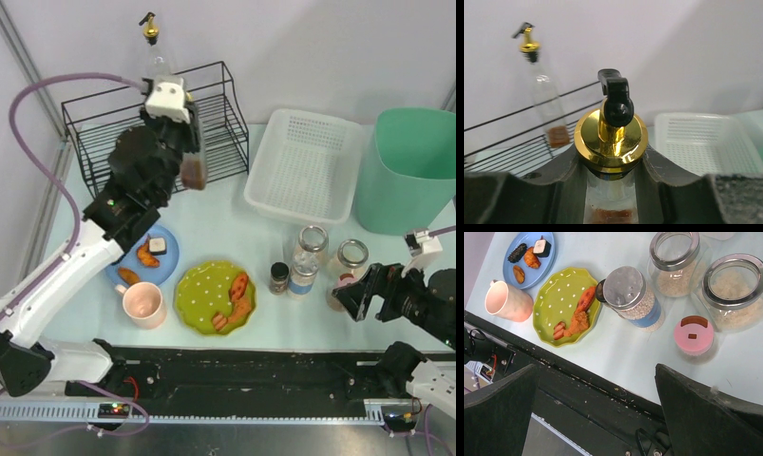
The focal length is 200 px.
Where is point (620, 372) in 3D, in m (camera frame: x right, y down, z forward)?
(0.012, 0.057, 0.405)

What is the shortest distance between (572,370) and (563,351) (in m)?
0.052

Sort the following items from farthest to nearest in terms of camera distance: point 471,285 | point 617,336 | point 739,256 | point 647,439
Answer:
1. point 471,285
2. point 617,336
3. point 647,439
4. point 739,256

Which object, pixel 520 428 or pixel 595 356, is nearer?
pixel 520 428

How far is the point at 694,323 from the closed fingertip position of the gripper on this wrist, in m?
0.167

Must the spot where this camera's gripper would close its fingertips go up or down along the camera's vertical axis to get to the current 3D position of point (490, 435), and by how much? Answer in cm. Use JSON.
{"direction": "down", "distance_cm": 2.0}

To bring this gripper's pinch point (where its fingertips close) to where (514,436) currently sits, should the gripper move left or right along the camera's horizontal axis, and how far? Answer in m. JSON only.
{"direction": "left", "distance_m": 0.039}

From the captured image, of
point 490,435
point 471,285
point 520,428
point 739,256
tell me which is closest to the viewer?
point 490,435

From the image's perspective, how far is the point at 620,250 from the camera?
1.489 ft

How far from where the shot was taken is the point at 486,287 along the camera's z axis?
0.652 meters

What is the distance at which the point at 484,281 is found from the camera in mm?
661

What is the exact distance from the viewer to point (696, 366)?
1.152 ft

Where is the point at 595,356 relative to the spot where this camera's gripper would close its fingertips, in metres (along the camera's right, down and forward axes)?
(-0.028, 0.010, 0.285)

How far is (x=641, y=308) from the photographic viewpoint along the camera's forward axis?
0.934 feet

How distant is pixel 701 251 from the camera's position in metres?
0.296

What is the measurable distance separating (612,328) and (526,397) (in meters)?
0.321

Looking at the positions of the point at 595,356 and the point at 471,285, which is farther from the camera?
the point at 471,285

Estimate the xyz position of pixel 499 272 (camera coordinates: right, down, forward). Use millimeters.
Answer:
(-378, -237, 632)

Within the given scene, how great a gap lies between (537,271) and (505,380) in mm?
524

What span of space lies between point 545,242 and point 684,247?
0.392 metres

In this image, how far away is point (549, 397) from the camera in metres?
0.455

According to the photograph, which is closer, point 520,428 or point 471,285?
point 520,428

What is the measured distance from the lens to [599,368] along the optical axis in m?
0.425

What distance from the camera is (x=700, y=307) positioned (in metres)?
0.366

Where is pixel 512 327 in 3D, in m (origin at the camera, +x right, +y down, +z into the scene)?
(-0.293, -0.047, 0.560)

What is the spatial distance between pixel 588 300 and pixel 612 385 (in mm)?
185

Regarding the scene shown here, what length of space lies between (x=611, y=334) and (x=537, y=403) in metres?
0.243
